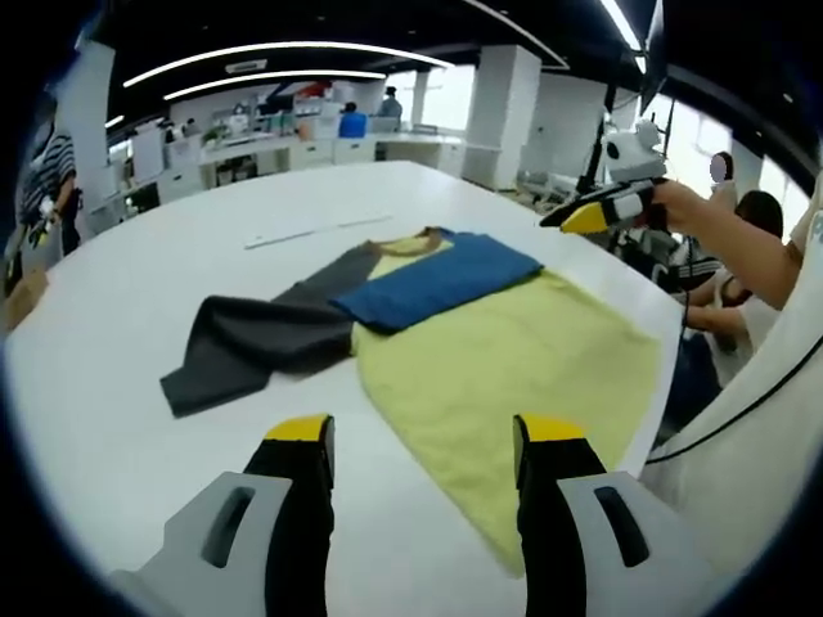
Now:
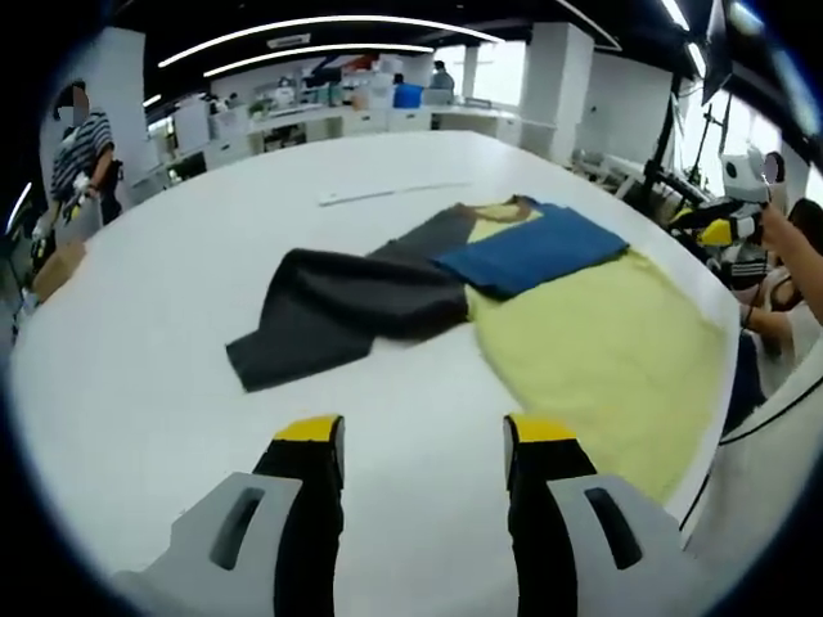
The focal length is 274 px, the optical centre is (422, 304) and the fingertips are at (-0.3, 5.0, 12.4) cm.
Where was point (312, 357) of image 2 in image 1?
[222, 390]
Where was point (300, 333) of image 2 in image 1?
[214, 369]
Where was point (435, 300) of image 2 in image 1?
[319, 339]
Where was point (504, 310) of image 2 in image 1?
[390, 344]
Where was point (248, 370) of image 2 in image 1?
[177, 400]
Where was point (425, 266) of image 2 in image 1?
[322, 307]
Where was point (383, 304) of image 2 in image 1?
[278, 344]
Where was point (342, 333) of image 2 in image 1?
[246, 369]
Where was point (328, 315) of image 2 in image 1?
[236, 354]
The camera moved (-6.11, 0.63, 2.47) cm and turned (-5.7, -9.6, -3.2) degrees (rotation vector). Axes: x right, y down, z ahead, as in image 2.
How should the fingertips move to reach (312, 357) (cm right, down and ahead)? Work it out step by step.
Same point in image 1: (222, 390)
Lens distortion: too large to triangulate
Estimated depth ≈ 18.5 cm
Right of the camera ≈ -8.0 cm
Down from the camera ≈ 3.9 cm
From the fingertips = (right, down, depth) - fingertips = (-8.0, 3.9, 18.5) - (-0.3, 5.0, 12.4) = (-7.7, -1.1, 6.1) cm
Between the fingers? no
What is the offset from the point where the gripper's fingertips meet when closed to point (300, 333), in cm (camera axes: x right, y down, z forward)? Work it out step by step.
Same point in image 1: (214, 369)
Lens distortion: too large to triangulate
Estimated depth ≈ 19.8 cm
Right of the camera ≈ -9.6 cm
Down from the camera ≈ 2.3 cm
From the fingertips = (right, down, depth) - fingertips = (-9.6, 2.3, 19.8) - (-0.3, 5.0, 12.4) = (-9.3, -2.7, 7.4) cm
Between the fingers? no
